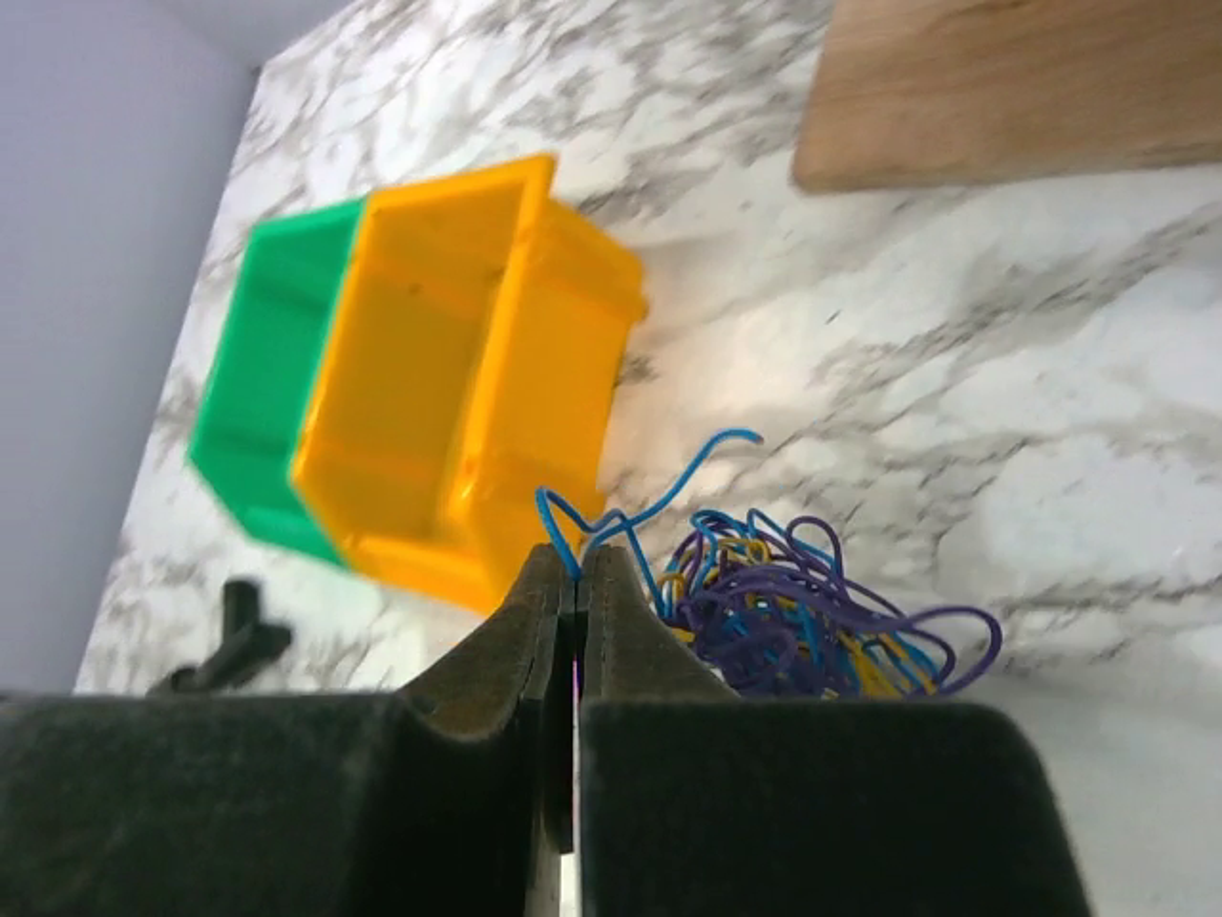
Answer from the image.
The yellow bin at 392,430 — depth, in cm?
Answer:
36.3 centimeters
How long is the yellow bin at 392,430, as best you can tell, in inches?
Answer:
7.4 inches
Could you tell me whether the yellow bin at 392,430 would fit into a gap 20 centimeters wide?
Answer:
yes
